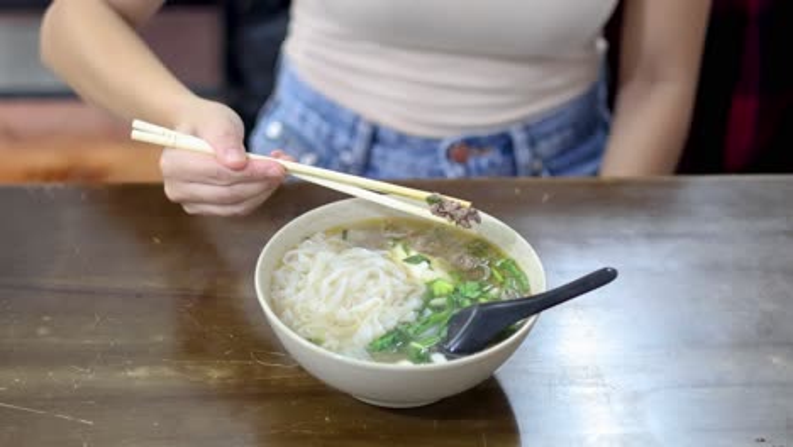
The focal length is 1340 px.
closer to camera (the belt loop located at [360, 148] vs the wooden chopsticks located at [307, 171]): wooden chopsticks
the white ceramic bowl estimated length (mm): 167
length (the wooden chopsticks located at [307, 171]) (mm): 248
